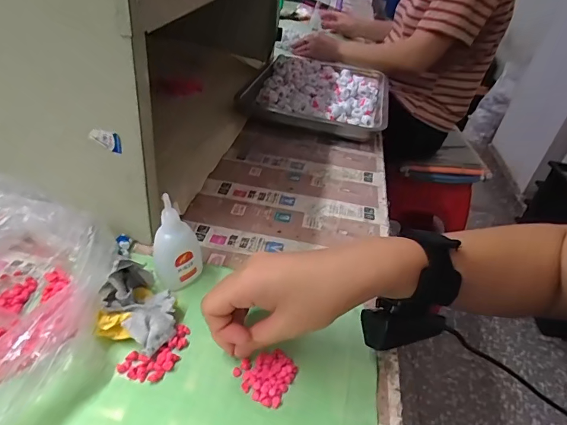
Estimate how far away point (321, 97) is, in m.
0.716
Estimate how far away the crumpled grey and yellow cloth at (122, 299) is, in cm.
34.7
